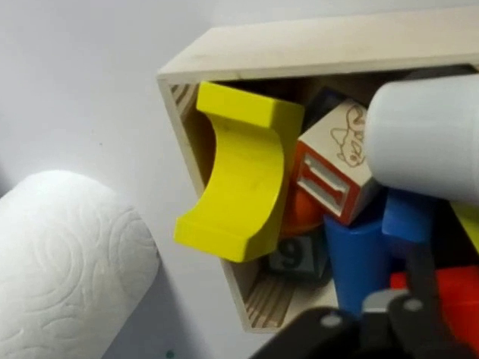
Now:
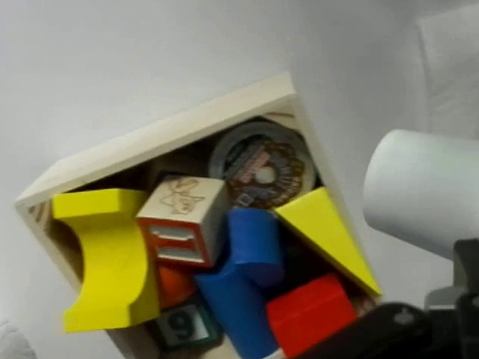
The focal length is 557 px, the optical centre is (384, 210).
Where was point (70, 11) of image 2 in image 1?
out of view
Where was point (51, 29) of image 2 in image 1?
out of view
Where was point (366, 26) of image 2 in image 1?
out of view
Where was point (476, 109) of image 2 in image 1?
out of view
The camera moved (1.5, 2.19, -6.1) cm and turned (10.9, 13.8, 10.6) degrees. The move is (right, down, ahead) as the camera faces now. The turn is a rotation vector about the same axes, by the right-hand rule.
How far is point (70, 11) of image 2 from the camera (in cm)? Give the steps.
In image 1: out of view, so can't triangulate
Estimated depth ≈ 26.9 cm
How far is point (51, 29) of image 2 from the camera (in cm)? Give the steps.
In image 1: out of view, so can't triangulate
Estimated depth ≈ 27.0 cm
